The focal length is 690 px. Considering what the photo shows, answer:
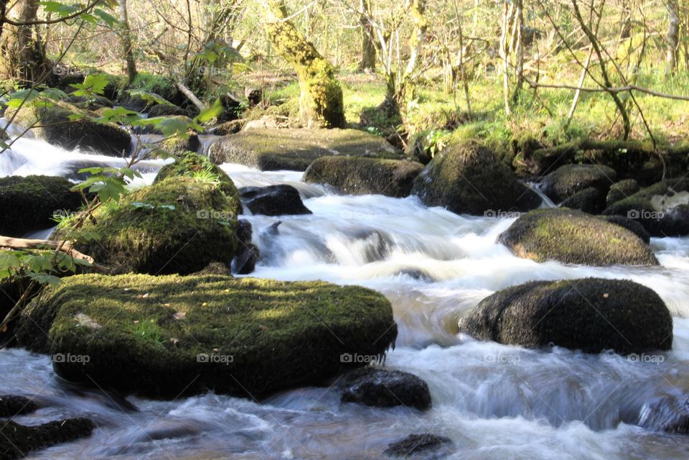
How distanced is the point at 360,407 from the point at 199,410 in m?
1.00

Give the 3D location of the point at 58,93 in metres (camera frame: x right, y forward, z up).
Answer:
(-1.21, 2.92, 0.57)

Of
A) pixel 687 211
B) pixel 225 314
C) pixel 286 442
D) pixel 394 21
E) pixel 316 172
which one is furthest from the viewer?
pixel 394 21

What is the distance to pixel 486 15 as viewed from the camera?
18.6m

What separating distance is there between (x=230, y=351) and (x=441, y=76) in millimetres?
13973

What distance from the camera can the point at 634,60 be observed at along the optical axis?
15773 millimetres

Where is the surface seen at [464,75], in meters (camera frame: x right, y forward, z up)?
(2.42, 13.93, 3.12)

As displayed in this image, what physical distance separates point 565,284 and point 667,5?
5.99 meters

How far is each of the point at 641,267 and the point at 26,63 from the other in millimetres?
12156

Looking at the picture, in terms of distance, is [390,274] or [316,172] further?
[316,172]

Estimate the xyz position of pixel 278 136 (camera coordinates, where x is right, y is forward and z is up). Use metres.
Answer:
(-1.32, 13.93, 1.89)

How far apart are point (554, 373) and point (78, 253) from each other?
12.4 ft

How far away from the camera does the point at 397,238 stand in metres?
8.59

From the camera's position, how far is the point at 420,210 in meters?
10.4

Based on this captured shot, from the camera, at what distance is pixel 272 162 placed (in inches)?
492

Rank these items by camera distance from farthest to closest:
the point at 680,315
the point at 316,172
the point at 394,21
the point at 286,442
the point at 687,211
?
the point at 394,21 → the point at 316,172 → the point at 687,211 → the point at 680,315 → the point at 286,442

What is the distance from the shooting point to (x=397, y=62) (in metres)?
15.7

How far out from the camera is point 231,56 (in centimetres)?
280

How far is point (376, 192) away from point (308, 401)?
6.93 m

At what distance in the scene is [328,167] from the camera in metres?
11.4

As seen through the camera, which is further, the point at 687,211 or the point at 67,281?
the point at 687,211

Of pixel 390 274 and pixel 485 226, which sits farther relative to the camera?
pixel 485 226

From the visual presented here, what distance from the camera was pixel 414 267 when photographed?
7.50 m
